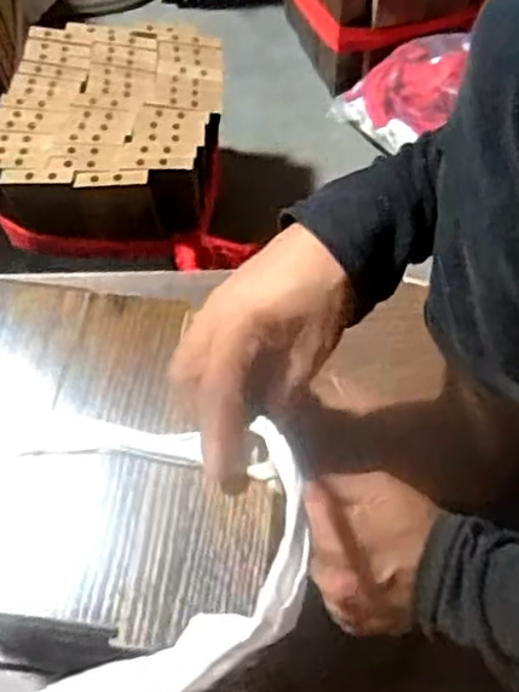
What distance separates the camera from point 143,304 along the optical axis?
448 millimetres

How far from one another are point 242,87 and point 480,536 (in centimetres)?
66.7

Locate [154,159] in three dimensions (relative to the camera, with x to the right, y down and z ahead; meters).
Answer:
(-0.094, -0.166, 0.636)

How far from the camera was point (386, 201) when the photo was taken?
0.382 meters

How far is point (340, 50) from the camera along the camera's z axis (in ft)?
2.702

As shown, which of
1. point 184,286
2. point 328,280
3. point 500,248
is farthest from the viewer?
point 184,286

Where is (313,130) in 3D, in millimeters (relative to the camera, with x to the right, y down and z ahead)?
(68, -270, 887)

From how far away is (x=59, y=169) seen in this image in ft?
2.086

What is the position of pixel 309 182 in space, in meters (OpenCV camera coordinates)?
(0.058, -0.194, 0.847)

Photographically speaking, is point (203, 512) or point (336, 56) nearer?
point (203, 512)

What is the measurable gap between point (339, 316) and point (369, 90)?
53.2cm

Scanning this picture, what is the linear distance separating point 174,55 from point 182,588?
1.664ft

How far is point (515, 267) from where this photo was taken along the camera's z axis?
11.39 inches

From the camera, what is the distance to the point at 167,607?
382 millimetres

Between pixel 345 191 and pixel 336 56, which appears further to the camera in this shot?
pixel 336 56

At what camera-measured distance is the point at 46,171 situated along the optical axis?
637 millimetres

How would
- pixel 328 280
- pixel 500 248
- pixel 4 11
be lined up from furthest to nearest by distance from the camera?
pixel 4 11 > pixel 328 280 > pixel 500 248

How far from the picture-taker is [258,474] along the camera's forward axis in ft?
1.329

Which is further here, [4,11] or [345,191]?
[4,11]

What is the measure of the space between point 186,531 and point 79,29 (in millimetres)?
543

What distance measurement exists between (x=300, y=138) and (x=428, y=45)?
189mm

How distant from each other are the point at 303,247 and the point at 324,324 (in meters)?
0.041

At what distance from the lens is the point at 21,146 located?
25.68 inches
